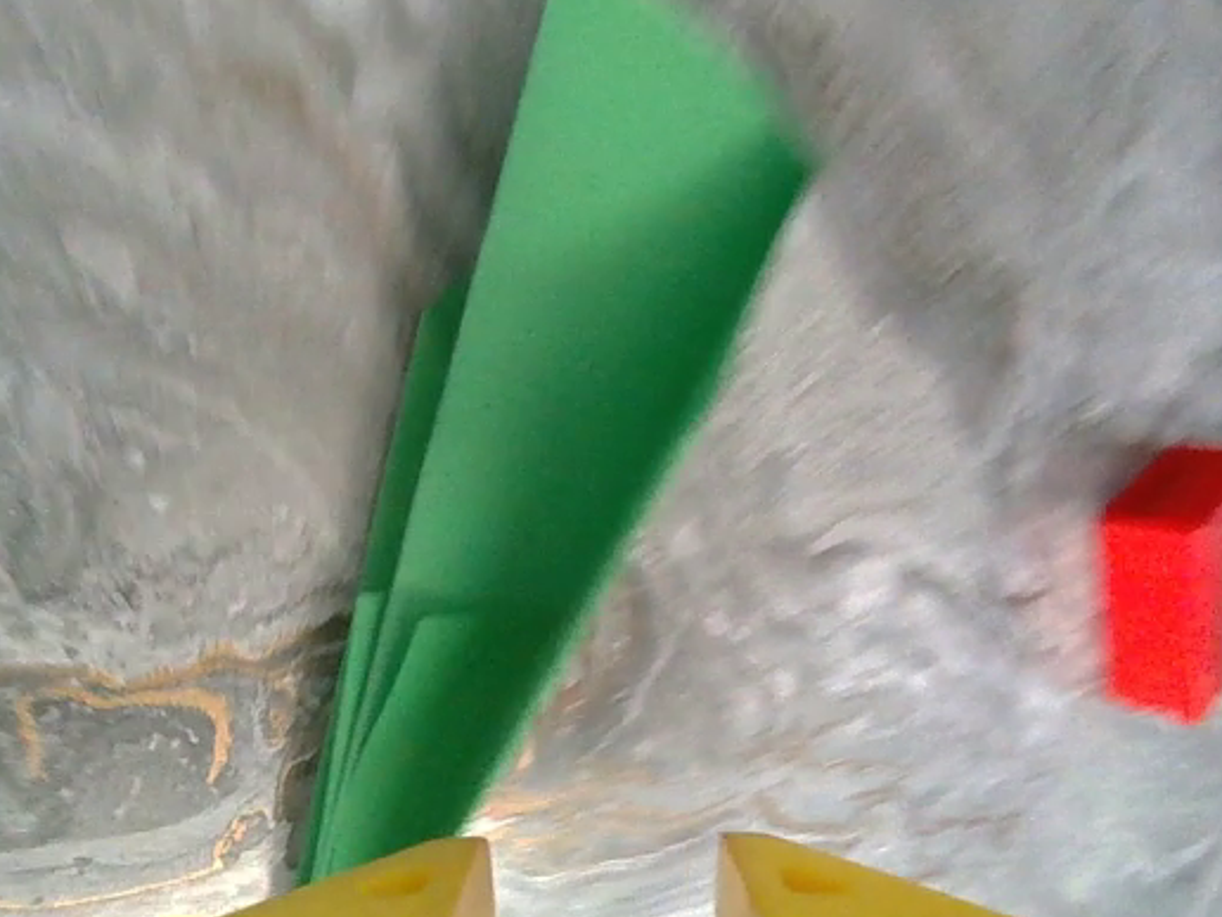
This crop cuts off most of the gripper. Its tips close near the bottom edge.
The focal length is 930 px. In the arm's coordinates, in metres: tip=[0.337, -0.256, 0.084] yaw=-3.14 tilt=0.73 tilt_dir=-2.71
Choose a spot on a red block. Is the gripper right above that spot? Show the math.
Red block: at (1187, 534)
Where the gripper would land: (318, 700)
Error right in the picture ≈ 0.275 m
Error up in the picture ≈ 0.003 m
Picture right, in the arm's axes = (cos(yaw), sin(yaw)) = (cos(-3.14), sin(-3.14)) = (-1.000, -0.002)
Picture up, in the arm's axes = (-sin(yaw), cos(yaw)) = (0.002, -1.000)
Move = error right · picture right + error up · picture up = 0.275 · (-1.000, -0.002) + 0.003 · (0.002, -1.000) = (-0.275, -0.004) m
Goal = tip + move = (0.337, -0.256) + (-0.275, -0.004) = (0.062, -0.260) m
Distance to move = √((-0.275)² + (-0.004)²) = 0.275 m
Lined up (within 0.02 m)? 0.275 ≥ 0.02, so no
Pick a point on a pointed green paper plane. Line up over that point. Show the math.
Pointed green paper plane: at (567, 370)
Where the gripper would land: (318, 700)
Error right in the picture ≈ 0.048 m
Error up in the picture ≈ 0.052 m
Picture right, in the arm's axes = (cos(yaw), sin(yaw)) = (cos(-3.14), sin(-3.14)) = (-1.000, -0.002)
Picture up, in the arm's axes = (-sin(yaw), cos(yaw)) = (0.002, -1.000)
Move = error right · picture right + error up · picture up = 0.048 · (-1.000, -0.002) + 0.052 · (0.002, -1.000) = (-0.048, -0.052) m
Goal = tip + move = (0.337, -0.256) + (-0.048, -0.052) = (0.289, -0.308) m
Distance to move = √((-0.048)² + (-0.052)²) = 0.071 m
Lined up before moving (within 0.02 m)? 0.071 ≥ 0.02, so no
